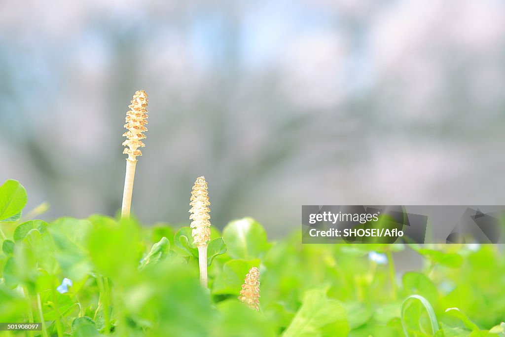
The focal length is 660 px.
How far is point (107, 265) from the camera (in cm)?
21.9
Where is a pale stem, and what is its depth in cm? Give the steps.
Position in the image: (128, 188)
Edge pixels: (125, 217), (131, 161)
Size in pixels = √((131 - 125)² + (217 - 161)²) = 56 px
Real size ≈ 2.6 cm
Depth = focal length × real size / size in pixels = 660 × 2.6 / 56 = 30.6 cm
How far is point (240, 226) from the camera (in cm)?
41.1
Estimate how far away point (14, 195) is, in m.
0.32
